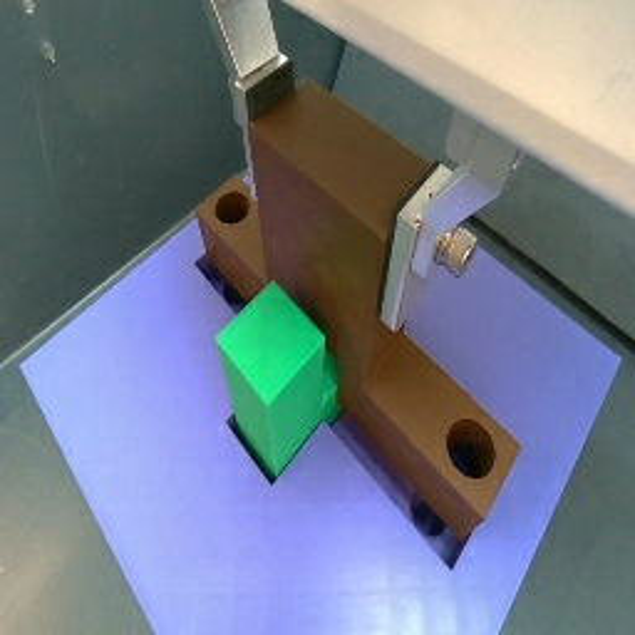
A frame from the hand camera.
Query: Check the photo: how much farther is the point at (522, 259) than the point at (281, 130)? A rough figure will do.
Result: 18 cm
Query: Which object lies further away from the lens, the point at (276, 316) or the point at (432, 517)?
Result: the point at (432, 517)
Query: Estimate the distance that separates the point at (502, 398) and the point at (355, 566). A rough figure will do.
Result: 10 cm
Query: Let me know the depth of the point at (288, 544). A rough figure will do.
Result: 17 cm
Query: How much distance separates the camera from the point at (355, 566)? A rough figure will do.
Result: 16 cm
